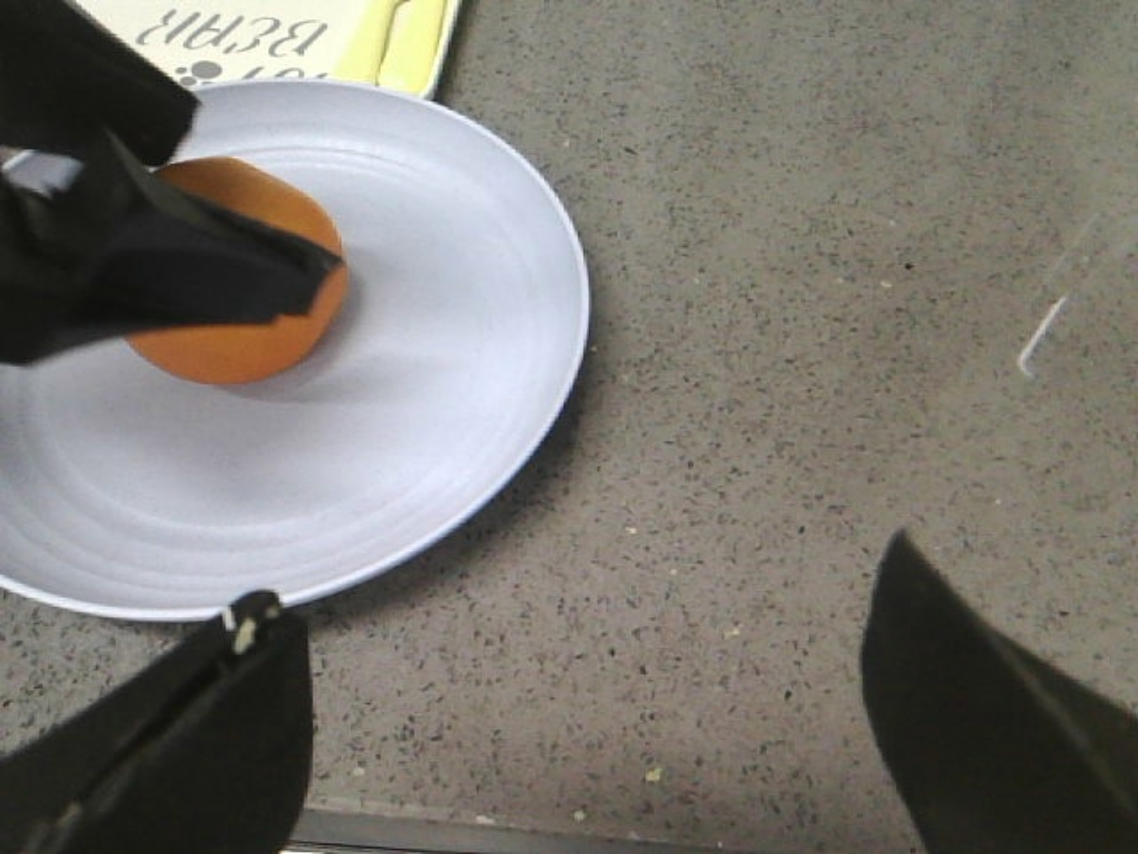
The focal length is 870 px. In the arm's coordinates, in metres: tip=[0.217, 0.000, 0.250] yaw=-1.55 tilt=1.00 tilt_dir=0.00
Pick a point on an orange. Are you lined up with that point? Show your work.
Orange: at (219, 354)
Where the gripper would land if it went straight down: (573, 852)
Gap right in the picture ~ -0.108 m
Gap up in the picture ~ 0.134 m
Picture right, in the arm's axes = (cos(yaw), sin(yaw)) = (cos(-1.55), sin(-1.55)) = (0.021, -1.000)
Picture up, in the arm's axes = (-sin(yaw), cos(yaw)) = (1.000, 0.021)
Move = gap right * picture right + gap up * picture up = -0.108 * (0.021, -1.000) + 0.134 * (1.000, 0.021) = (0.132, 0.111) m
Goal = tip + move = (0.217, 0.000) + (0.132, 0.111) = (0.349, 0.111) m
Length of the move = sqrt(0.132**2 + 0.111**2) = 0.172 m
Lined up (within 0.02 m)? 0.172 >= 0.02, so no
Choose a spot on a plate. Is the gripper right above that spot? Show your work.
Plate: at (164, 497)
Where the gripper would land if it went straight down: (573, 852)
Gap right in the picture ~ -0.128 m
Gap up in the picture ~ 0.102 m
Picture right, in the arm's axes = (cos(yaw), sin(yaw)) = (cos(-1.55), sin(-1.55)) = (0.021, -1.000)
Picture up, in the arm's axes = (-sin(yaw), cos(yaw)) = (1.000, 0.021)
Move = gap right * picture right + gap up * picture up = -0.128 * (0.021, -1.000) + 0.102 * (1.000, 0.021) = (0.099, 0.130) m
Goal = tip + move = (0.217, 0.000) + (0.099, 0.130) = (0.316, 0.130) m
Length of the move = sqrt(0.099**2 + 0.130**2) = 0.163 m
Lined up (within 0.02 m)? 0.163 >= 0.02, so no
